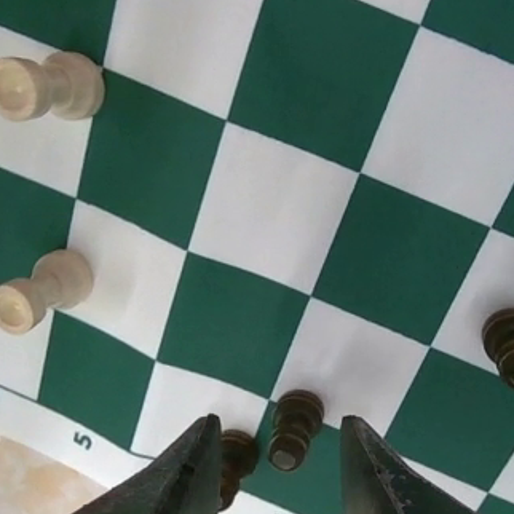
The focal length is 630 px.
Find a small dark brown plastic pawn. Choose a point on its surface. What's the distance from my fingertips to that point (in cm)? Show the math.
Where the fingertips would meet: at (281, 430), depth: about 14.9 cm
Small dark brown plastic pawn: at (299, 411), depth: about 18.5 cm
Ahead = object depth - fingertip depth = 18.5 - 14.9 = 3.6 cm
Right of the fingertips: about 0.4 cm
Down from the fingertips: about -0.1 cm
Total distance = sqrt(ahead^2 + right^2 + down^2) = sqrt(3.6^2 + 0.4^2 + (-0.1)^2) = 3.6 cm
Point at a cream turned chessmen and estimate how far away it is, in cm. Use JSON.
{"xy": [61, 283], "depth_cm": 17.8}
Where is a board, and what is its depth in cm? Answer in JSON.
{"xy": [331, 152], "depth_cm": 16.2}
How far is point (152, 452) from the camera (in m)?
0.209
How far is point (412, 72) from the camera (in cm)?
15.1
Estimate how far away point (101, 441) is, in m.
0.212
